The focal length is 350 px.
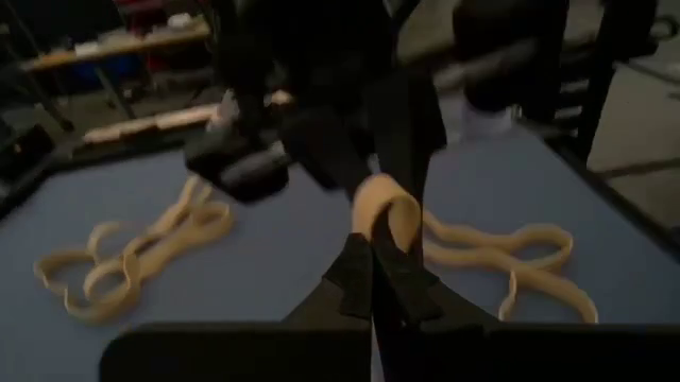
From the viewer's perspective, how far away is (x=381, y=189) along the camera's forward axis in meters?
0.132

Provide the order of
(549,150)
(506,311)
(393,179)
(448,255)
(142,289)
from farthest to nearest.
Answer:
(549,150)
(142,289)
(448,255)
(506,311)
(393,179)

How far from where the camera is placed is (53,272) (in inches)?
14.48

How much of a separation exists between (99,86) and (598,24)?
4.190 meters

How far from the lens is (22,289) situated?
1.168ft

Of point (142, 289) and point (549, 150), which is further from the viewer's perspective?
point (549, 150)

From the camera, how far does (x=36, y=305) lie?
0.333 metres

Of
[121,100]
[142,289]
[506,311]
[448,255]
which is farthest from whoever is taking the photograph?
[121,100]

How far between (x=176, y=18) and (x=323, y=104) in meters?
2.989

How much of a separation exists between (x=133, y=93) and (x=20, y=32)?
95.9 cm

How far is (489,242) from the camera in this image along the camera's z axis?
10.99 inches

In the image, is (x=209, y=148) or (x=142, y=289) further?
(x=142, y=289)

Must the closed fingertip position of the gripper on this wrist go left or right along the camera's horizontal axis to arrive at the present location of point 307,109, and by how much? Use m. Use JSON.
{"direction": "left", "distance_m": 0.027}

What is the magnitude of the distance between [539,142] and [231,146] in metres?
0.362

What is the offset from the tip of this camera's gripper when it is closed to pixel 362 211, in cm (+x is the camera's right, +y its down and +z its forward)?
(-0.2, -1.2, 2.5)

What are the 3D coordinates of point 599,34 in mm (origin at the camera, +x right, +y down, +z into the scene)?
(419, -261, 555)

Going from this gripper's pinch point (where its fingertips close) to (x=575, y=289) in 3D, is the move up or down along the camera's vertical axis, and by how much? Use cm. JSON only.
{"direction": "down", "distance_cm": 4.5}

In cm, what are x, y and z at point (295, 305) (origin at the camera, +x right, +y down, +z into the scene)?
(-3.8, 9.0, 28.0)

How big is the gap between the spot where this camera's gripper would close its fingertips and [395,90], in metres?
0.079

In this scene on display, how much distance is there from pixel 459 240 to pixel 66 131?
401.6cm

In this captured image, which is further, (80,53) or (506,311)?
(80,53)

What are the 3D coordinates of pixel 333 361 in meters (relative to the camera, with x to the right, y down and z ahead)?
(-0.001, 0.018, 0.036)

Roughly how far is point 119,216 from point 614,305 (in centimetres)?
51.2

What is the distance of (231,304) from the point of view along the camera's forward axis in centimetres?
29.2

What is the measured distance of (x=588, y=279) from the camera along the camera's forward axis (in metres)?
0.251

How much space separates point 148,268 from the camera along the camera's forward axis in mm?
339

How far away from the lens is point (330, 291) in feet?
0.227
